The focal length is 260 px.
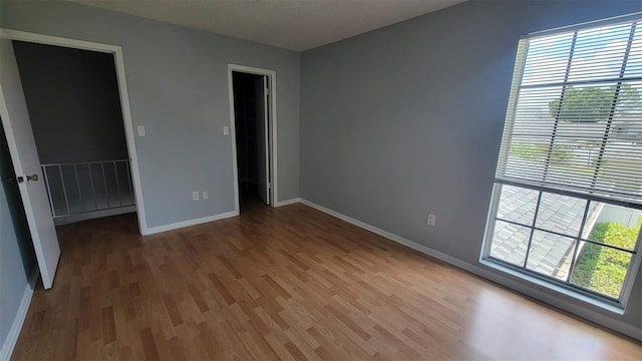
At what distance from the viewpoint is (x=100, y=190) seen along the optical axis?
3840 mm

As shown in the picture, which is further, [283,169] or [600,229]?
[283,169]

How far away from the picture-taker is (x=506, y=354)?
1.63 metres

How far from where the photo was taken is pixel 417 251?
2.90m

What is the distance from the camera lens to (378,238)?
10.6 feet

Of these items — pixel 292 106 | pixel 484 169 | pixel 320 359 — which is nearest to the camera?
pixel 320 359

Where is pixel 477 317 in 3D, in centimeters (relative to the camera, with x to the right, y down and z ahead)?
(119, 104, 194)

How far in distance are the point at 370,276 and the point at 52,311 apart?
99.6 inches

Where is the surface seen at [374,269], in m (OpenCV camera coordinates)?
(0.54, 0.89, 2.55)

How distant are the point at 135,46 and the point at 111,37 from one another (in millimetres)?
204

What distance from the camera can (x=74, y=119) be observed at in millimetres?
3518

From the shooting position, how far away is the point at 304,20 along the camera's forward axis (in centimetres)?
274

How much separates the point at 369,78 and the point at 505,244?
2.29m

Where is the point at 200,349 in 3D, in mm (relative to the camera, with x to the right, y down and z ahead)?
(-764, 1069, 1618)

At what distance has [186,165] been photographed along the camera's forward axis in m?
3.33

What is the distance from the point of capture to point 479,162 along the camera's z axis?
2.36 metres

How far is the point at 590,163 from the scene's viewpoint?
6.04 feet

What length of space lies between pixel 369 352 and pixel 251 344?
76 centimetres

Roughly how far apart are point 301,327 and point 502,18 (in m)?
2.87

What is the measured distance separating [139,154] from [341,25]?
108 inches

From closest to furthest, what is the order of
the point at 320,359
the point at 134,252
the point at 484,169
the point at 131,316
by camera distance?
the point at 320,359, the point at 131,316, the point at 484,169, the point at 134,252

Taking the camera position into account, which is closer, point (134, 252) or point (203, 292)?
point (203, 292)

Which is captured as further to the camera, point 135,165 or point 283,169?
point 283,169
